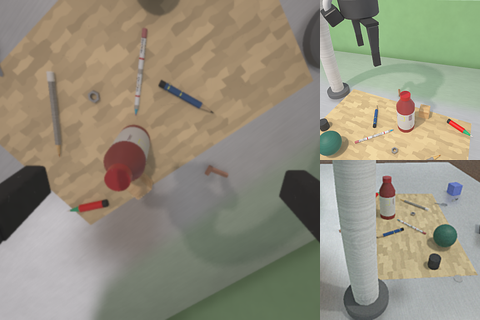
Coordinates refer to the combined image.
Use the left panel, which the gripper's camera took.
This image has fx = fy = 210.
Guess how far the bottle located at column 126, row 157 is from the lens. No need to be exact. 25cm.
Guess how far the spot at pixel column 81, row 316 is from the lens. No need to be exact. 58cm.
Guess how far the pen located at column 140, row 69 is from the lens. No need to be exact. 31cm.
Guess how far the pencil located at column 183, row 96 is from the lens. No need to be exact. 32cm.
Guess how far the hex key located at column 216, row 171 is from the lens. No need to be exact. 38cm.
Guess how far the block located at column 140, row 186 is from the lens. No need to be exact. 36cm.
